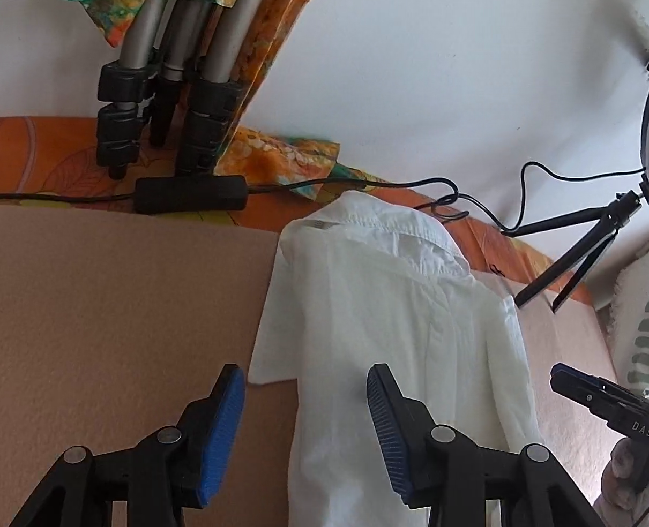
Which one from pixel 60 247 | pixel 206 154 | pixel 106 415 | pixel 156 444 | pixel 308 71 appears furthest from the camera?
pixel 308 71

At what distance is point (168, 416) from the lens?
0.119 meters

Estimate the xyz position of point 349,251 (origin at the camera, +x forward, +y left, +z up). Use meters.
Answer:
(0.154, -0.011, 0.005)

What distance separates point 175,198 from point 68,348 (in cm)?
10.2

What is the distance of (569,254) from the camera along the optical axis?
0.972ft

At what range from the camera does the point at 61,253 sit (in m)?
0.131

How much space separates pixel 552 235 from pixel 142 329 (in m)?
0.568

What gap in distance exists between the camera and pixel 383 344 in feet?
0.443

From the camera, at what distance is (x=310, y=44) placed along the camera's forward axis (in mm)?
186

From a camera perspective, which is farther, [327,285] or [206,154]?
[206,154]

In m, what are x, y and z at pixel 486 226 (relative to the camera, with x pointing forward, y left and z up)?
(0.391, -0.210, 0.051)

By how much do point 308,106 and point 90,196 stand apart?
0.542 ft

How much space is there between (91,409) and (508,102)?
0.362 meters

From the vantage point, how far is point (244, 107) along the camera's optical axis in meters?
0.172

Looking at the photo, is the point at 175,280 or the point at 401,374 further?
the point at 175,280

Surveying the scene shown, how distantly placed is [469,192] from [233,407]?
339mm

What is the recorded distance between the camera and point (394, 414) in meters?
0.086

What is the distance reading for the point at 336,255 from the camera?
0.492 ft

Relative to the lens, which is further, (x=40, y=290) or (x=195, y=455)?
(x=40, y=290)

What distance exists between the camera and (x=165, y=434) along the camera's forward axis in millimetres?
71

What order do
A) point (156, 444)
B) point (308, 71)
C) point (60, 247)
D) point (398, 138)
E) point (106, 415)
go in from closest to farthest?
point (156, 444) → point (106, 415) → point (60, 247) → point (308, 71) → point (398, 138)

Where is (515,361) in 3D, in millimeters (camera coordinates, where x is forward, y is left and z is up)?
(212, -146, -71)

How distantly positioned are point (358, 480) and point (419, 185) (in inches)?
11.14
